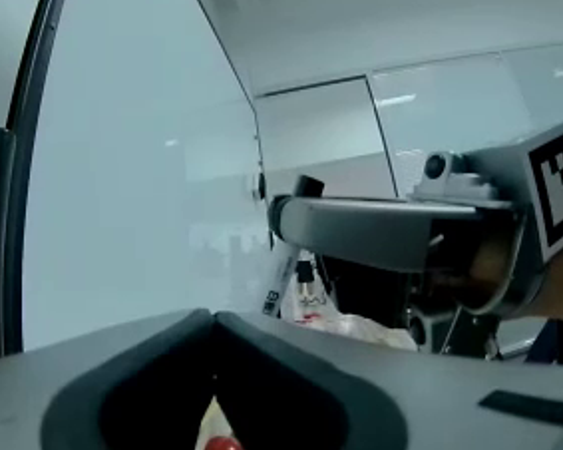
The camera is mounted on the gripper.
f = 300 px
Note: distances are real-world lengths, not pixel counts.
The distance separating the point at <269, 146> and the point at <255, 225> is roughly 149.3 cm.
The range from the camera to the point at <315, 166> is 230.7 cm.
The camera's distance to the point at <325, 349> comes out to 8.7 cm.
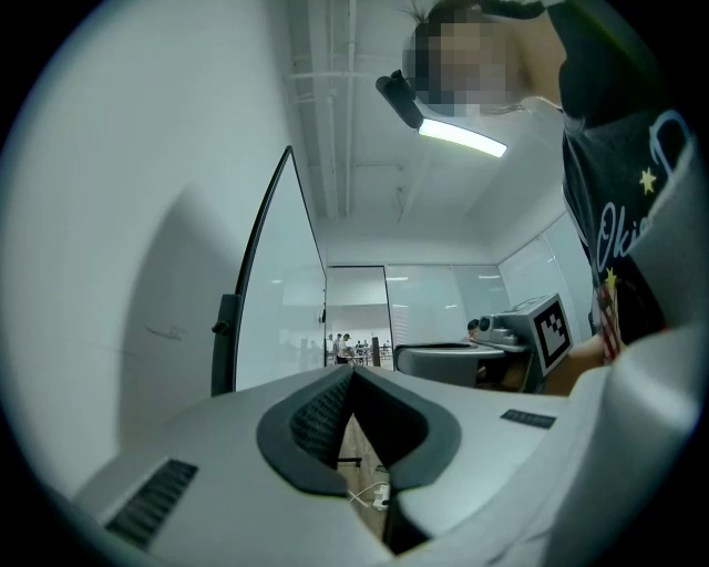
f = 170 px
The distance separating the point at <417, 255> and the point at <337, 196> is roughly 162.6 cm.
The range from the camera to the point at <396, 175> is 228.7 cm.
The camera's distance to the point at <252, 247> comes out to 30.5 cm.
